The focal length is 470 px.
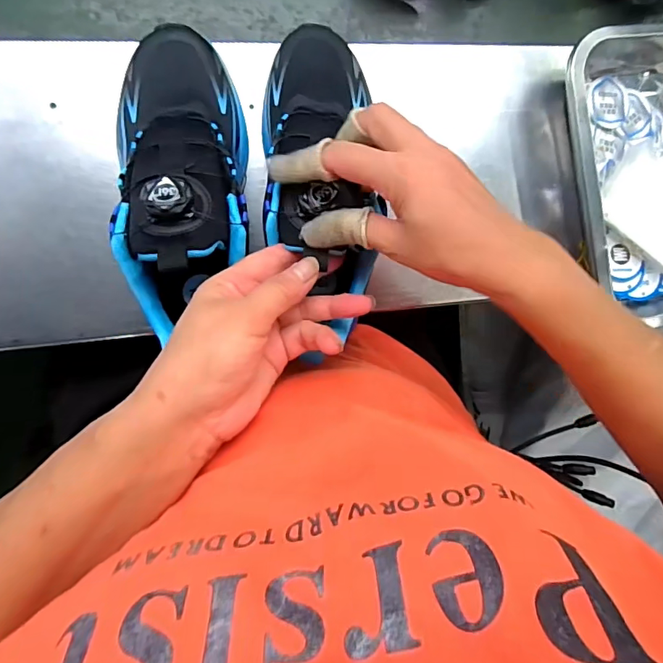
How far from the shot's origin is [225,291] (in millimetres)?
260

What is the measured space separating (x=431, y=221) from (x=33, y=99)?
344 millimetres

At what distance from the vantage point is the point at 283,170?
269 mm

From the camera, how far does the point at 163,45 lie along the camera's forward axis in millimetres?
325

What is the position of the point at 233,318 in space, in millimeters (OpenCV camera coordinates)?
(-47, -8, 241)

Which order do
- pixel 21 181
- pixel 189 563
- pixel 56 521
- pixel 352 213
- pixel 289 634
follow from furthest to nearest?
pixel 21 181, pixel 352 213, pixel 56 521, pixel 189 563, pixel 289 634

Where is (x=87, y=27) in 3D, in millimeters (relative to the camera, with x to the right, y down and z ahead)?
(-203, -256, 385)

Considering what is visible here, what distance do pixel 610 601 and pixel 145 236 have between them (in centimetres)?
27.1

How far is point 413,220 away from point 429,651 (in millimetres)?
173

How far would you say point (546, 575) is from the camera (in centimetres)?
15.9

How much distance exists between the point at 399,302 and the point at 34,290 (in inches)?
11.72

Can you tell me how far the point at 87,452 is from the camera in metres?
0.23

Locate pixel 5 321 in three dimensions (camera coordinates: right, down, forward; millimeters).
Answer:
(-248, -11, 388)

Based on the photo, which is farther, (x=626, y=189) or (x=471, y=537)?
(x=626, y=189)

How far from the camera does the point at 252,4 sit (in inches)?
15.48

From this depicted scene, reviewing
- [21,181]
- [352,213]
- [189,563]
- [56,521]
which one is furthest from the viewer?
[21,181]

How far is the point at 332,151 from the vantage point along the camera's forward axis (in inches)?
9.82

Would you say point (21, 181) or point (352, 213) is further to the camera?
point (21, 181)

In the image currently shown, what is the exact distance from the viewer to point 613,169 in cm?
41.1

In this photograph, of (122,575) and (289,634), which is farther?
(122,575)

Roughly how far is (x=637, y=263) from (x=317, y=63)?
1.108ft

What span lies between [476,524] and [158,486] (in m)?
0.15

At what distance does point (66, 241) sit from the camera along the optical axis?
0.39m
